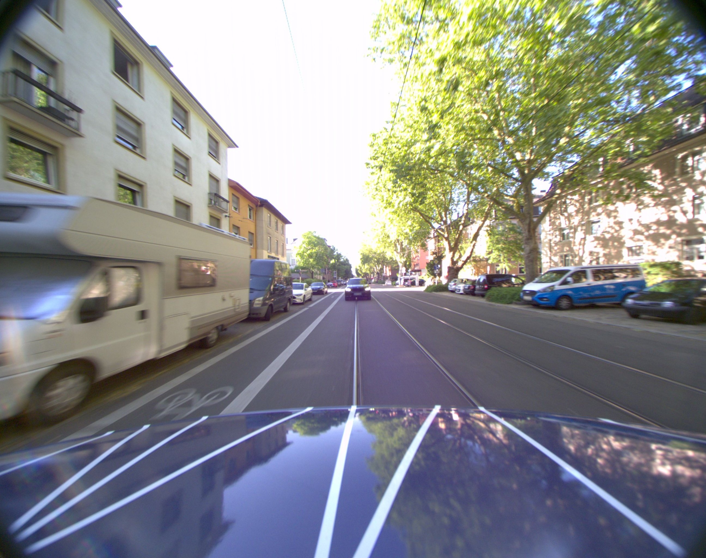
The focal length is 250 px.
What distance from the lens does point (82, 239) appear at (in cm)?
300

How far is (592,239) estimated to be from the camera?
76.8 ft

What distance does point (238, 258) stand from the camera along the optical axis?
23.4 ft

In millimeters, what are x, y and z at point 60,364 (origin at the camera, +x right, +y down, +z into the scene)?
(-3491, 975, 2944)

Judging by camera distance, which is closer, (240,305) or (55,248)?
(55,248)

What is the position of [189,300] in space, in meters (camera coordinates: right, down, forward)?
(-3.37, 0.39, 5.08)

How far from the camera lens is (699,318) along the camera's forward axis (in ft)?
25.0

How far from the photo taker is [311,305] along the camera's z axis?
16944mm

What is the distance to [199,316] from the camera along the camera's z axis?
542 cm

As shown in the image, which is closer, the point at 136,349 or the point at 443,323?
the point at 136,349

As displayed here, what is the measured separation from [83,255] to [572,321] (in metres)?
13.6

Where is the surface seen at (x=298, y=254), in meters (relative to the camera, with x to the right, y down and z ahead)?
(-13.59, -6.55, 59.86)

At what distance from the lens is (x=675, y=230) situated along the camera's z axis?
17.3m

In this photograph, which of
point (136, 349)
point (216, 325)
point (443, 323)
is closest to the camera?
point (136, 349)

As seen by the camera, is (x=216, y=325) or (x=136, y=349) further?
(x=216, y=325)

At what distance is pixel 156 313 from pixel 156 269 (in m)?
0.74

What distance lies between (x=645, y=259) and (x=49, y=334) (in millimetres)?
30769

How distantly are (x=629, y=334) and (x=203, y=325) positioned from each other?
11.8 m

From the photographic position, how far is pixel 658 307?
7.92 metres

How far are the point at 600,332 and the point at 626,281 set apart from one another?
6065 mm

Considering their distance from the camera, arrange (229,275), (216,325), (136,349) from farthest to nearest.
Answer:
(229,275), (216,325), (136,349)

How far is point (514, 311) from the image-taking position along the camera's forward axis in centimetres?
1268

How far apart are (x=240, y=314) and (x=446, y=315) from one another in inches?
335
